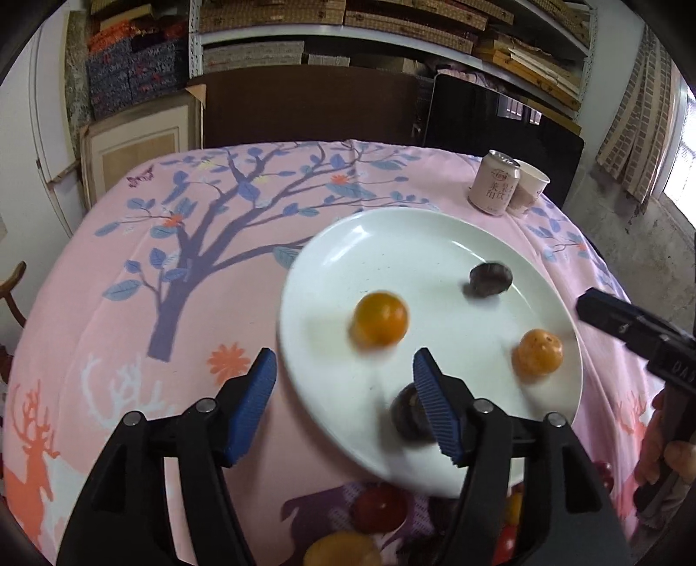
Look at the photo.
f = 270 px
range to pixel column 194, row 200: 29.4 cm
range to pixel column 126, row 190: 31.3 cm
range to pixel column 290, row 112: 83.9 cm
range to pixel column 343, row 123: 90.2 cm
